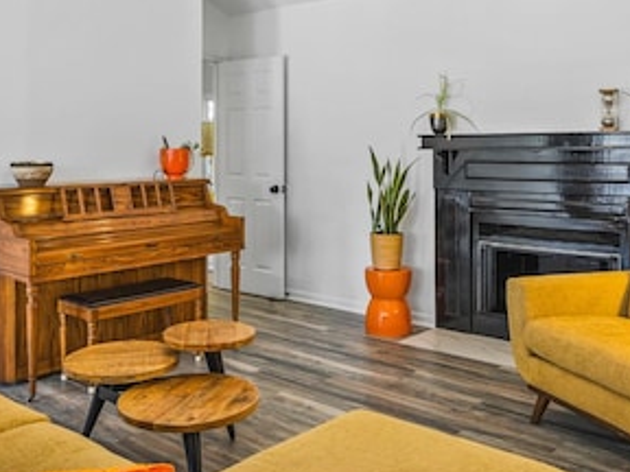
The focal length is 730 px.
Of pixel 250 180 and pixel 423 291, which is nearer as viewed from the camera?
pixel 423 291

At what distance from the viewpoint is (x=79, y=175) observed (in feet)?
14.2

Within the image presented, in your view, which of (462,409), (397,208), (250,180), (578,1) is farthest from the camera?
(250,180)

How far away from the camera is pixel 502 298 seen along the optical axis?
476 cm

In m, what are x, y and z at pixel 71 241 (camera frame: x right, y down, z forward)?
(-1.27, 0.02, 3.79)

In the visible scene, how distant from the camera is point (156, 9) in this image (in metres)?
4.60

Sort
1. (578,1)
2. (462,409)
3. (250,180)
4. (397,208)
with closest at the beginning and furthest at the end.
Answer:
1. (462,409)
2. (578,1)
3. (397,208)
4. (250,180)

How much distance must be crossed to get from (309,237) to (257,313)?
734 millimetres

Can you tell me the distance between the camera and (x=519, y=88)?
451cm

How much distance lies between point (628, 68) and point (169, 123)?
283cm

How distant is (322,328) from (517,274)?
1333 mm

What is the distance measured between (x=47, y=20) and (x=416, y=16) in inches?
95.1

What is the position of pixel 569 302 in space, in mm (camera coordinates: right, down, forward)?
(1150, 293, 3344)

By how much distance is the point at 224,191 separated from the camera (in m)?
6.32

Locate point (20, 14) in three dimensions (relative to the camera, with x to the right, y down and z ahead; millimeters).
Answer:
(-1645, -1243, 3961)

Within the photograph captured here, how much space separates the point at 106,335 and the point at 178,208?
0.85 meters

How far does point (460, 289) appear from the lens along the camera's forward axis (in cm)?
486

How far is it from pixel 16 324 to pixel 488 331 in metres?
2.82

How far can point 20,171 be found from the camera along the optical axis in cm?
388

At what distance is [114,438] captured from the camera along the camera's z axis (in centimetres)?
316

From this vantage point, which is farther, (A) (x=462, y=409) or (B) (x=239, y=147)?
(B) (x=239, y=147)

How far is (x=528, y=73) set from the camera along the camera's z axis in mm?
4465

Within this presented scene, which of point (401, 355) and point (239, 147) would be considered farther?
point (239, 147)
